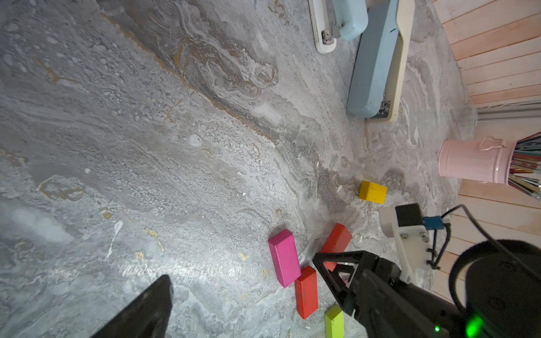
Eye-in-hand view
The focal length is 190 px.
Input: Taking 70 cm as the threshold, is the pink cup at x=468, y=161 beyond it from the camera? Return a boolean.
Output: False
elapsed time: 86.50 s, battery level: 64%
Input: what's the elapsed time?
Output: 86.50 s
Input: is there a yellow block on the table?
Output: yes, there's a small yellow block on the table.
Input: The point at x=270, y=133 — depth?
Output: 20.5 cm
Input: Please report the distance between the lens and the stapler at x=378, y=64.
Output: 23.3 cm
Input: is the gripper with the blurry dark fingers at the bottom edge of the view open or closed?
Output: it's open, with its fingers spread apart.
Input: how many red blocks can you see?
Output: there are two red blocks.
